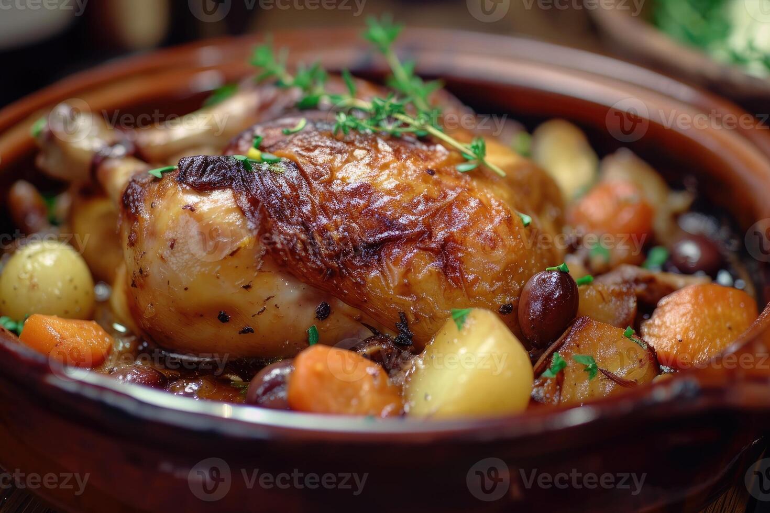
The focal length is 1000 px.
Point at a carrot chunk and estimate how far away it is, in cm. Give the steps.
Pixel: (699, 323)
Endpoints: (649, 343), (752, 300)
Span in the image = sqrt((752 - 649)^2 + (343 - 300)^2) = 112 px
Actual span ≈ 3.4 cm
Depth = focal length * actual span / span in the image = 1000 * 3.4 / 112 = 30.4 cm
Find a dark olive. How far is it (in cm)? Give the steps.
Pixel: (547, 307)
Endpoints: (532, 345), (560, 270)
Span in the image = sqrt((560 - 532)^2 + (345 - 270)^2) = 80 px
Actual span ≈ 2.3 cm
Depth = focal length * actual span / span in the image = 1000 * 2.3 / 80 = 28.8 cm
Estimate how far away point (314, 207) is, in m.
0.291
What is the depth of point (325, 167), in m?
0.297
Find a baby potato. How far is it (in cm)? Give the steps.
Pixel: (470, 370)
Endpoints: (404, 393), (525, 352)
Span in the image = sqrt((525 - 404)^2 + (393 - 352)^2) = 128 px
Actual span ≈ 3.4 cm
Depth = focal length * actual span / span in the image = 1000 * 3.4 / 128 = 26.6 cm
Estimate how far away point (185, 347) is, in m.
0.307
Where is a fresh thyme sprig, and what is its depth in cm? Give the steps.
Pixel: (378, 108)
Endpoints: (255, 47), (503, 172)
Span in the image = sqrt((503 - 255)^2 + (172 - 47)^2) = 278 px
Actual span ≈ 9.5 cm
Depth = focal length * actual span / span in the image = 1000 * 9.5 / 278 = 34.2 cm
